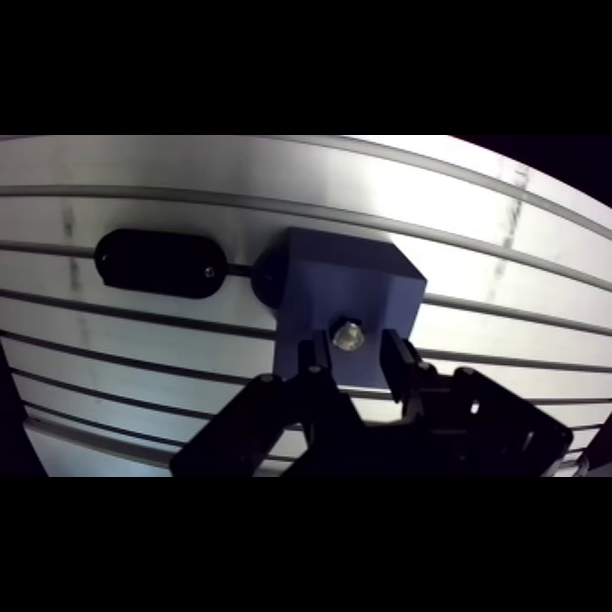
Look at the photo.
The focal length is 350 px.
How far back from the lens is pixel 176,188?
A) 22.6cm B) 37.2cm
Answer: A
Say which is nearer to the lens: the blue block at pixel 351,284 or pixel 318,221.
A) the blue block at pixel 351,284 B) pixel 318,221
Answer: A
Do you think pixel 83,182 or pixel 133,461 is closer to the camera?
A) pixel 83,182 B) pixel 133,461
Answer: A
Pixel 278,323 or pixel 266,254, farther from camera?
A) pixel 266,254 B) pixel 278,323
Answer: A
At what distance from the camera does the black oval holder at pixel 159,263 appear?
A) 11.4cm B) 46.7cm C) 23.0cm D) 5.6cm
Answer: C
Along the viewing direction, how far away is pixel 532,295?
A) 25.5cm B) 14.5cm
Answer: A
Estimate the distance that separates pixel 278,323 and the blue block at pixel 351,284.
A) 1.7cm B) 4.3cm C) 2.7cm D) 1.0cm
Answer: B
